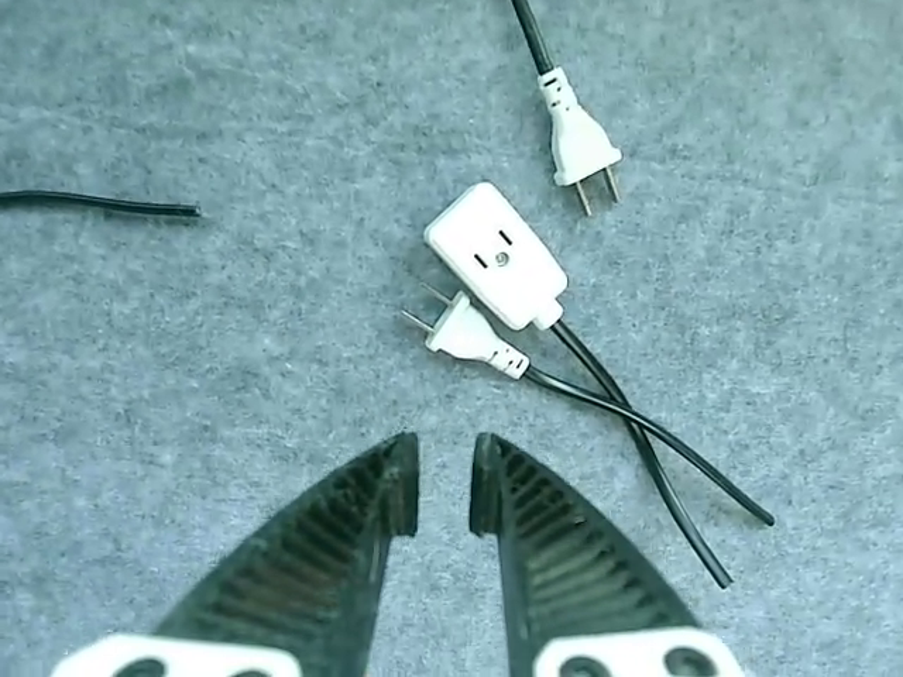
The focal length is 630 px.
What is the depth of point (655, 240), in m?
0.251
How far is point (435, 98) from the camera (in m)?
0.233
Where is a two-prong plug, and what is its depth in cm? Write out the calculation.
Location: (462, 332)
Edge pixels: (449, 353), (485, 318)
Size in pixels = sqrt((485 - 449)**2 + (353 - 318)**2) = 50 px
Physical size ~ 1.9 cm
Depth = focal length * physical size / size in pixels = 630 * 1.9 / 50 = 23.9 cm
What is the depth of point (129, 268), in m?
0.228
